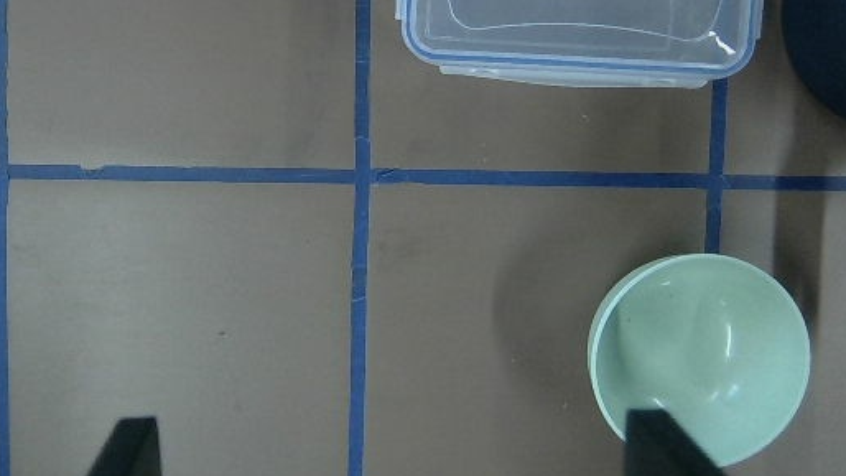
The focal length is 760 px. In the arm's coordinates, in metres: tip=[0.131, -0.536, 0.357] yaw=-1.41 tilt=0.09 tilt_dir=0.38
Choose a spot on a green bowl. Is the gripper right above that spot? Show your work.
Green bowl: pixel (698, 336)
Where the gripper would land: (362, 238)
Error right in the picture ≈ 0.227 m
Error up in the picture ≈ -0.071 m
Picture right, in the arm's axes = (cos(yaw), sin(yaw)) = (cos(-1.41), sin(-1.41)) = (0.160, -0.987)
Picture up, in the arm's axes = (-sin(yaw), cos(yaw)) = (0.987, 0.160)
Move = error right * picture right + error up * picture up = 0.227 * (0.160, -0.987) + (-0.071) * (0.987, 0.160) = (-0.034, -0.235) m
Goal = tip + move = (0.131, -0.536) + (-0.034, -0.235) = (0.097, -0.771) m
Distance to move = sqrt((-0.034)^2 + (-0.235)^2) = 0.237 m
Lined up (within 0.02 m)? 0.237 >= 0.02, so no
